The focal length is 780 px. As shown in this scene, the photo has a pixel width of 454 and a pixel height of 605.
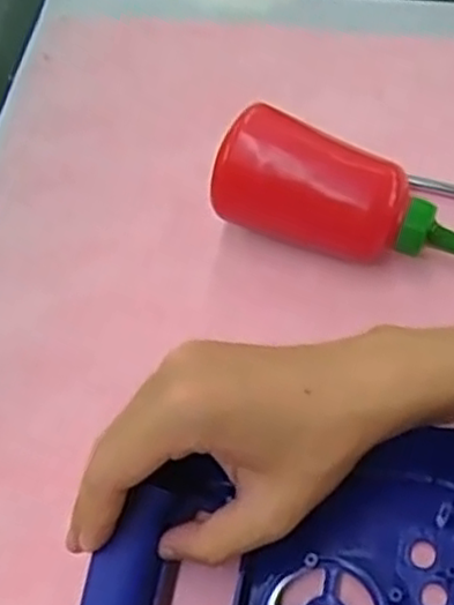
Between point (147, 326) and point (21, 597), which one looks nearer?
point (21, 597)

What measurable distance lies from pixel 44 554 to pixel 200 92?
11.04 inches

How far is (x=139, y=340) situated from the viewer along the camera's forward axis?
420 millimetres

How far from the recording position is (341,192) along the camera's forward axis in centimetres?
39.6

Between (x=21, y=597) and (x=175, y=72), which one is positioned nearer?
(x=21, y=597)

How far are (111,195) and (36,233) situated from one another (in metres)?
0.048

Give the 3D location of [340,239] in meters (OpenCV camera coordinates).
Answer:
(0.061, -0.034, 0.409)

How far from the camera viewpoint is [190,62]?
1.633 ft

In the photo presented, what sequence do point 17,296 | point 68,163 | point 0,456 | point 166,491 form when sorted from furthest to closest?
point 68,163 → point 17,296 → point 0,456 → point 166,491

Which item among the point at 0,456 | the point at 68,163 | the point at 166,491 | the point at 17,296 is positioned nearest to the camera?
the point at 166,491

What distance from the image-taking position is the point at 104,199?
0.469 metres

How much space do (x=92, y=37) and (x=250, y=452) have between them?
1.099ft

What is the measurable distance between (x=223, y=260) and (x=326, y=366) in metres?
0.137

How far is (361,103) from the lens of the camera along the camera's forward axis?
18.83 inches

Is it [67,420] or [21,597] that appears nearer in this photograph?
[21,597]

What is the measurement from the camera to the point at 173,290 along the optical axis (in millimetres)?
435

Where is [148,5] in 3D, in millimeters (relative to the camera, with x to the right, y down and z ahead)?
(-52, -202, 536)

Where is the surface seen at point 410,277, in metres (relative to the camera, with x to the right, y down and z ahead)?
(0.102, -0.014, 0.419)

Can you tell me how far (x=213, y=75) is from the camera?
1.606 ft

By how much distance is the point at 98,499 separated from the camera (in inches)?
12.10

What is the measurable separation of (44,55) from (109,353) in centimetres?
22.3

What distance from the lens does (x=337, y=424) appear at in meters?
0.305

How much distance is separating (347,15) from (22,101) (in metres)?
0.219
